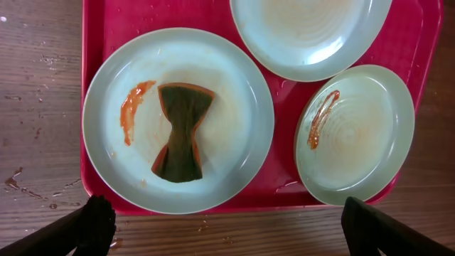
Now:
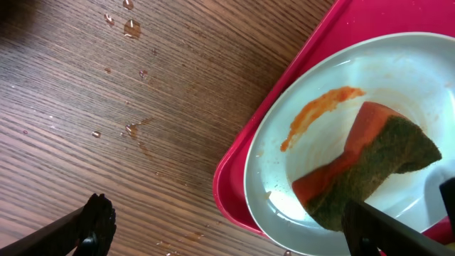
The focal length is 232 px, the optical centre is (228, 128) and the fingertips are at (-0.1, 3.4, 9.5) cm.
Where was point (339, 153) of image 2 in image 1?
[170, 128]
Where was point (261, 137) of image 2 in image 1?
[106, 143]
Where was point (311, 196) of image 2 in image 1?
[158, 165]
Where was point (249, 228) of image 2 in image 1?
[139, 212]
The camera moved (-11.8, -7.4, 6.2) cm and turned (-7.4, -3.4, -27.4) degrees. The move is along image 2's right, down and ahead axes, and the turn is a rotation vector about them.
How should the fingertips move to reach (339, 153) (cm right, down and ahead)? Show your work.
Match in image 1: (170, 128)
Lens distortion: small
Without the rotation = (170, 128) rotated by (7.4, 3.4, 27.4) degrees = (197, 76)
Shift in x = 197 - 339 = -142 px
Pixels from centre = 197 - 228 = -31 px
Depth = (focal length × move right - pixels from centre × move ahead) / shift = (232 × (-11.8) - (-31) × 6.2) / (-142) = (-2737.6 - (-192.2)) / (-142) = -2545.4 / (-142) = 17.9 cm
Right of the camera = (x - centre x) × depth / focal length = (339 - 228) × 17.9 / 232 = 8.6 cm
Down from the camera = (y - centre y) × depth / focal length = (153 - 128) × 17.9 / 232 = 1.9 cm
Offset = (right, down, depth) - fingertips = (8.6, 1.9, 17.9) - (-0.1, 3.4, 9.5) = (8.7, -1.5, 8.4) cm
Is that point where the fingertips would close? no
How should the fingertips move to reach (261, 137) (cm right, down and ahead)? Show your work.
Match in image 1: (106, 143)
Lens distortion: small
Without the rotation = (106, 143) rotated by (7.4, 3.4, 27.4) degrees = (134, 60)
Shift in x = 134 - 261 = -127 px
Pixels from centre = 134 - 228 = -94 px
Depth = (focal length × move right - pixels from centre × move ahead) / shift = (232 × (-11.8) - (-94) × 6.2) / (-127) = (-2737.6 - (-582.8)) / (-127) = -2154.8 / (-127) = 17.0 cm
Right of the camera = (x - centre x) × depth / focal length = (261 - 228) × 17.0 / 232 = 2.4 cm
Down from the camera = (y - centre y) × depth / focal length = (137 - 128) × 17.0 / 232 = 0.7 cm
Offset = (right, down, depth) - fingertips = (2.4, 0.7, 17.0) - (-0.1, 3.4, 9.5) = (2.5, -2.7, 7.5) cm
Is that point where the fingertips would close? no
